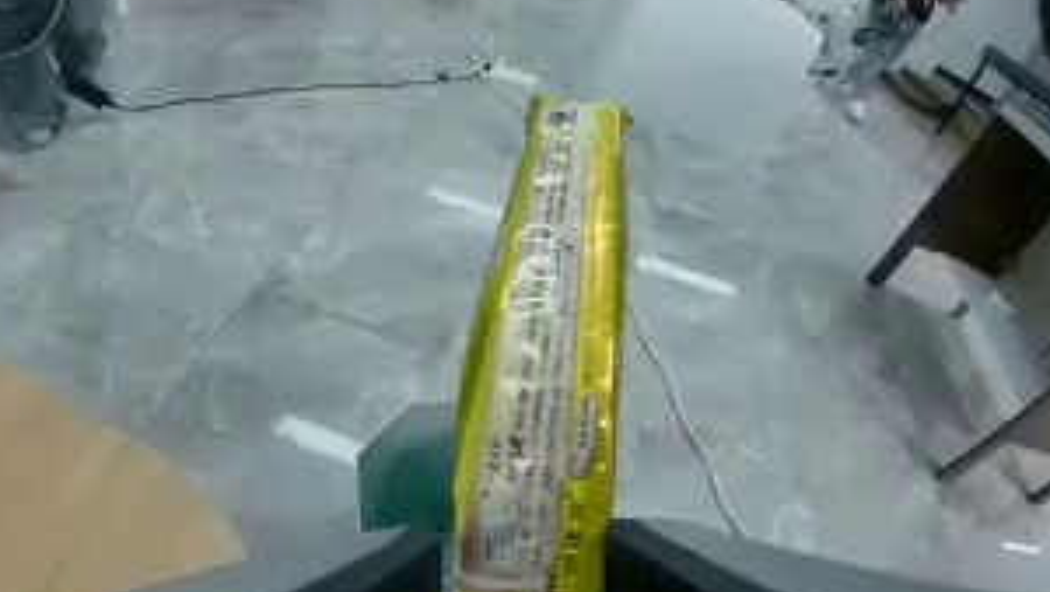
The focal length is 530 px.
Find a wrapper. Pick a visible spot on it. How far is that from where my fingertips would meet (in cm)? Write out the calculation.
Where the fingertips would meet: pixel (554, 503), depth ≈ 11.0 cm
Wrapper: pixel (547, 401), depth ≈ 11.6 cm
Forward = object depth − fingertip depth = 11.6 − 11.0 = 0.6 cm
Right of the fingertips ≈ -0.1 cm
Down from the fingertips ≈ -2.2 cm
Straight-line distance = √(forward² + right² + down²) = √(0.6² + (-0.1)² + (-2.2)²) = 2.3 cm
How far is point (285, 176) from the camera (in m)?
1.263
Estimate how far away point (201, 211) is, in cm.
110.6
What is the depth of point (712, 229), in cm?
160.1
